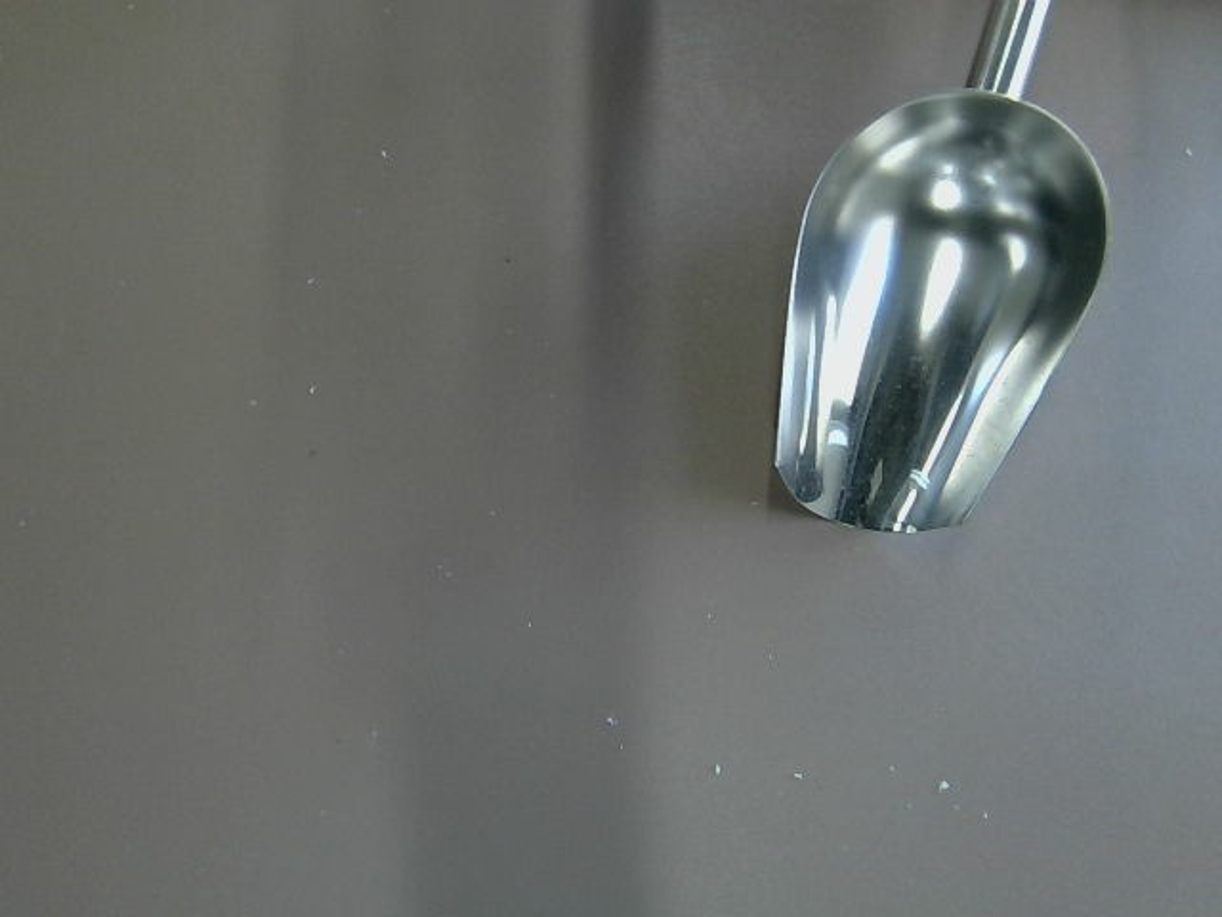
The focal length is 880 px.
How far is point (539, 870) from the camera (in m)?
0.33
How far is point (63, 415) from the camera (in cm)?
35.2
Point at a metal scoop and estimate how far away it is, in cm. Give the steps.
Position in the image: (951, 239)
Opposite edges: (801, 236), (1092, 288)
Span in pixels = √((1092 - 801)² + (288 - 236)²) = 296 px
Real span ≈ 9.6 cm
Depth = focal length × real span / span in pixels = 880 × 9.6 / 296 = 28.5 cm
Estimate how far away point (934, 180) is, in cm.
30.6
